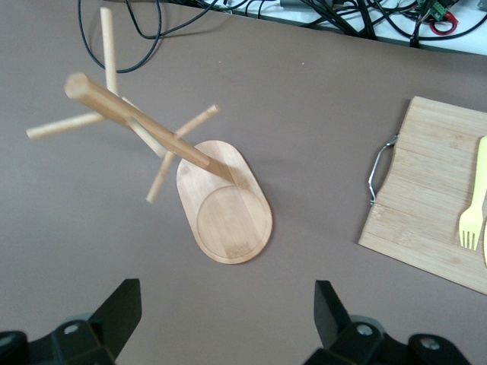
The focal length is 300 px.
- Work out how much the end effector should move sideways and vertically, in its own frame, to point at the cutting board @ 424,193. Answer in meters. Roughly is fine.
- right: 0.26 m, up: 0.03 m
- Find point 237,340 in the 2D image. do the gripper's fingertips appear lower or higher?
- higher
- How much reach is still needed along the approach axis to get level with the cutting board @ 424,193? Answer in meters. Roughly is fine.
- 0.26 m
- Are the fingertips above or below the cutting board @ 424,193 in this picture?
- below
